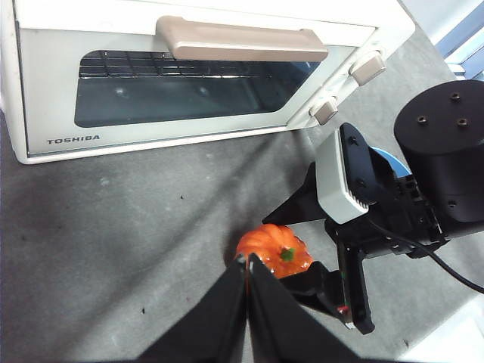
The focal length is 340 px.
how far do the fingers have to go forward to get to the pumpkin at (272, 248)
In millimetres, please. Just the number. 178
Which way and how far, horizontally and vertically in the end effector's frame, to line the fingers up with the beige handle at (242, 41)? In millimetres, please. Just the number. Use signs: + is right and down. (-4, -79)
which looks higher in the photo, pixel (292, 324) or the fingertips The fingertips.
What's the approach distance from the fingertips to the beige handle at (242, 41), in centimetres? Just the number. 14.4
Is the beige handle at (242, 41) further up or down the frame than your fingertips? Up.
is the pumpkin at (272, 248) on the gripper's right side Yep.
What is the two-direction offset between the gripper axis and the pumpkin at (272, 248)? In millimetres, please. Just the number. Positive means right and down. (25, 108)
